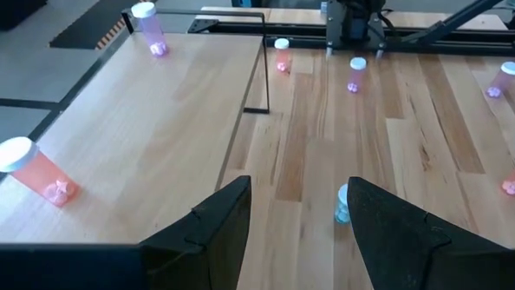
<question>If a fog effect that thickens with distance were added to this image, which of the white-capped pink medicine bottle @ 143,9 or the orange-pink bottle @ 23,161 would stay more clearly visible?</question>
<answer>the orange-pink bottle</answer>
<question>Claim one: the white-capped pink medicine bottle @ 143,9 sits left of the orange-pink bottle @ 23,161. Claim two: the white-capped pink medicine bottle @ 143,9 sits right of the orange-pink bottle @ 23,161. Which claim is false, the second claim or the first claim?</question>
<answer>the first claim</answer>
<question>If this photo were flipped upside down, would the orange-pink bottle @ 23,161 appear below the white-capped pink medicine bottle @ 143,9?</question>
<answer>no</answer>
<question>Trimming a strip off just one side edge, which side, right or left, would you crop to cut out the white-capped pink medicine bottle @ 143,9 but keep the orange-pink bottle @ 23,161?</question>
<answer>right</answer>
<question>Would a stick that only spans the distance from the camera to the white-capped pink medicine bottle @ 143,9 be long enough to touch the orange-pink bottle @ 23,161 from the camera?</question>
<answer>yes</answer>
